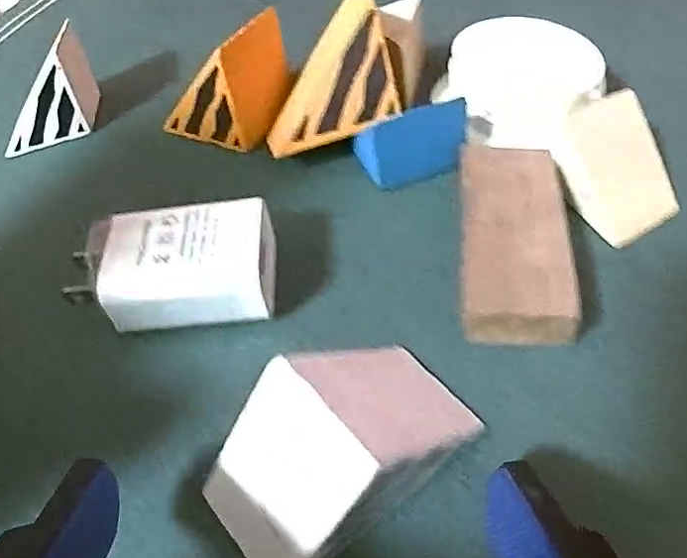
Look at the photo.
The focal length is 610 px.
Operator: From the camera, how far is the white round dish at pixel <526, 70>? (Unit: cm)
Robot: Around 17.7 centimetres.
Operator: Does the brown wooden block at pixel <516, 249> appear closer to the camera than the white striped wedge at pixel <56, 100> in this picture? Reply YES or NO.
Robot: YES
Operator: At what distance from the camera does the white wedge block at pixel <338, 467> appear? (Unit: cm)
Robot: I'd say 10.5 centimetres.
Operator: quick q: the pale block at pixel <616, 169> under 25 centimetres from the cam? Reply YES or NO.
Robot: YES
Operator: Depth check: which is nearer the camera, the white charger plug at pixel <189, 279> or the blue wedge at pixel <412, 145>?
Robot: It looks like the white charger plug is nearer.
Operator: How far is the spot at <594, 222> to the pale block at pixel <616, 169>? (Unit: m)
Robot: About 0.016 metres.
